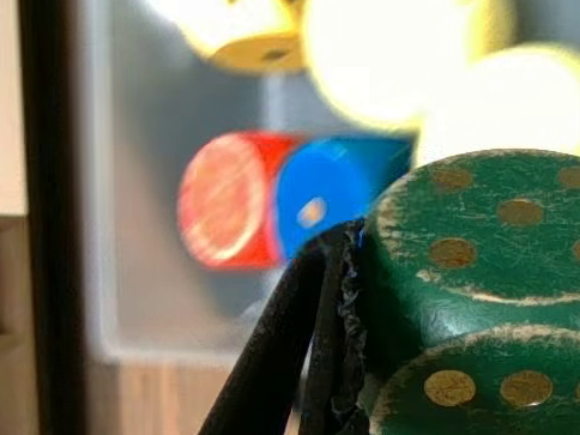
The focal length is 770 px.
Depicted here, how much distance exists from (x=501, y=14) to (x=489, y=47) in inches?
0.48

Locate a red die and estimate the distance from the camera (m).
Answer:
(229, 199), 0.285 m

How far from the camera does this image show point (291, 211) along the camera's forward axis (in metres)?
0.259

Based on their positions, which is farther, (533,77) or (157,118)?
(157,118)

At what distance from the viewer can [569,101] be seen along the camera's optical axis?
0.193 meters

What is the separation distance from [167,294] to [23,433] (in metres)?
0.992

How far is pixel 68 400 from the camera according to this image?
52.42 inches

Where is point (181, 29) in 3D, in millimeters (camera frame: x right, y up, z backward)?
(-41, 74, -326)

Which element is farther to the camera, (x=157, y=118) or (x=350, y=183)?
(x=157, y=118)

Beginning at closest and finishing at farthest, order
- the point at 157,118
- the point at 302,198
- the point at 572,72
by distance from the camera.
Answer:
the point at 572,72 → the point at 302,198 → the point at 157,118

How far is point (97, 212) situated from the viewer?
1.019ft

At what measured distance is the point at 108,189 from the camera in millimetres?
306

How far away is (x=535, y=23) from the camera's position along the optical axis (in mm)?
252

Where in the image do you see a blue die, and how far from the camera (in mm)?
(332, 185), 246 mm

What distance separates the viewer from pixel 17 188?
125.3 centimetres

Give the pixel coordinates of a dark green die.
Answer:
(524, 333)

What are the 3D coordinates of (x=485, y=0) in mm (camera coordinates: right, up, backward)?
(59, 66, -230)

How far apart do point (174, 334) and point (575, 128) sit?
0.172m

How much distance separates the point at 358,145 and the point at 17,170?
109.3 centimetres

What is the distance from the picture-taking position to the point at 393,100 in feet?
0.782
